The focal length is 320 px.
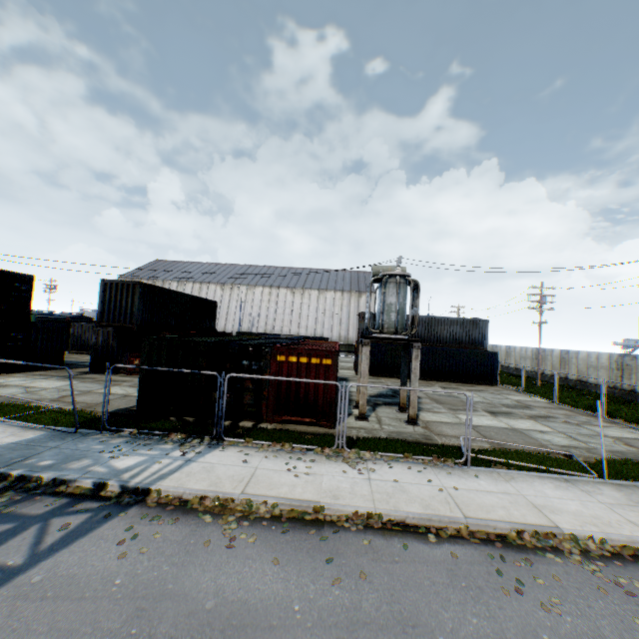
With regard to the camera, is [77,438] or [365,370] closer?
[77,438]

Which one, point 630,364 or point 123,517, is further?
point 630,364

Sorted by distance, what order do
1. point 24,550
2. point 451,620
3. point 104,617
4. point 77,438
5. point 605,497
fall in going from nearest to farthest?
point 104,617, point 451,620, point 24,550, point 605,497, point 77,438

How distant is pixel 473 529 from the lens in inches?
258

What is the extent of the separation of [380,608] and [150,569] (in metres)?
3.54

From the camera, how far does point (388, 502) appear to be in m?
7.08

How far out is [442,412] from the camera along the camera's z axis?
53.4 feet

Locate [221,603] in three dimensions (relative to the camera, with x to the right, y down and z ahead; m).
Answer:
(-1.37, 3.96, 4.45)

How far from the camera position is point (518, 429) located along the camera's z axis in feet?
45.9

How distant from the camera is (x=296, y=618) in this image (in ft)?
14.1

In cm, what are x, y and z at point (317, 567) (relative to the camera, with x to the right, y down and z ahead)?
(-4, 408, 525)

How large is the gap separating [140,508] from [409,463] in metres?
6.93

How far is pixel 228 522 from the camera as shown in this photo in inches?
248

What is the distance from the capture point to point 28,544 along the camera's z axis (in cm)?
532

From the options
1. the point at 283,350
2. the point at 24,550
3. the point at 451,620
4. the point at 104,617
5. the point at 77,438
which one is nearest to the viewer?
the point at 104,617

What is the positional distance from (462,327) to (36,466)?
31068 mm

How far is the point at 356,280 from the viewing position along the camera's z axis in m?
62.5

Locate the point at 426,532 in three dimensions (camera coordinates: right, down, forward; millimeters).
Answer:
(2153, 4277, 6410)

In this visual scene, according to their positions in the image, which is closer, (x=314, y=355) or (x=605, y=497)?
(x=605, y=497)

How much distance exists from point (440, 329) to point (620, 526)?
81.9 feet

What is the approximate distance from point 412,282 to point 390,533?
1082 centimetres

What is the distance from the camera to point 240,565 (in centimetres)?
518

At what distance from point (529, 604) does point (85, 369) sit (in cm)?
2559
